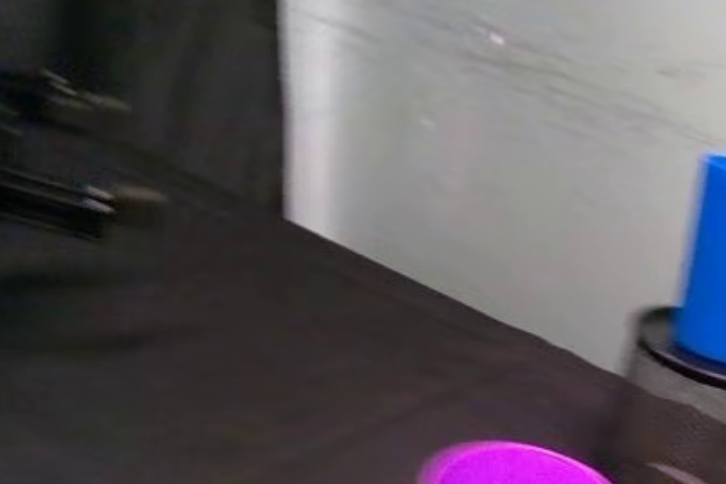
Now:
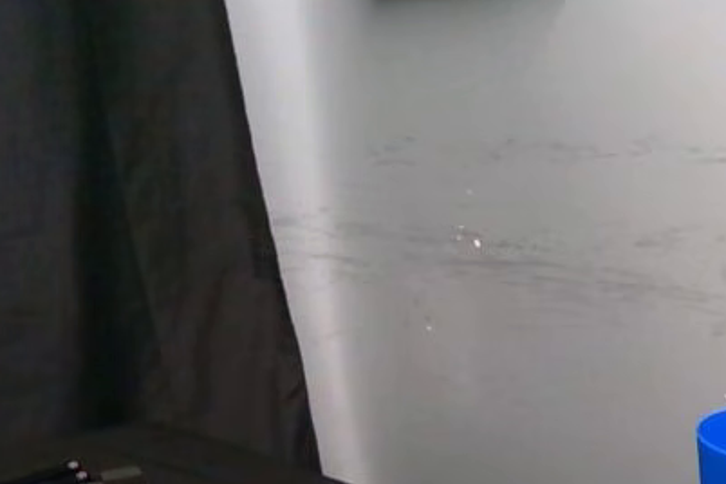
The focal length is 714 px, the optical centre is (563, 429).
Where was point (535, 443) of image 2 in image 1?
[511, 264]
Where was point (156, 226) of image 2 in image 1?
out of view
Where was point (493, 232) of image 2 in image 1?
[515, 30]
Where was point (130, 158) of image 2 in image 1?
out of view
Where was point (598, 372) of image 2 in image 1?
[590, 202]
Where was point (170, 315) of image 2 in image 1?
[156, 34]
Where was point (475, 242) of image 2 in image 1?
[494, 38]
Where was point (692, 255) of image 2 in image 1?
[712, 94]
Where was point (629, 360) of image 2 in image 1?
[624, 194]
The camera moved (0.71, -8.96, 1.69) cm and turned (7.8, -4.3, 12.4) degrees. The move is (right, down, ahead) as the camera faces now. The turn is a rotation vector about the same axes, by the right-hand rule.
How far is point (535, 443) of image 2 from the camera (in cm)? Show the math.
Match in image 1: (511, 264)
Lens distortion: small
With the camera's turn undone = (511, 264) rotated by (-7.8, 4.3, -12.4) degrees = (542, 372)
Parallax in y = 372 − 443 = -71 px
Pixels from centre = 372 − 429 = -57 px
Depth = (focal length × move down − pixels from centre × move ahead) / parallax = (714 × (-8.96) − (-57) × 1.69) / (-71) = (-6397.44 − (-96.33)) / (-71) = -6301.11 / (-71) = 88.7 cm
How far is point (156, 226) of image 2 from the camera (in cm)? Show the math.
Match in image 1: out of view, so can't triangulate
Depth by eye ≈ 81.2 cm
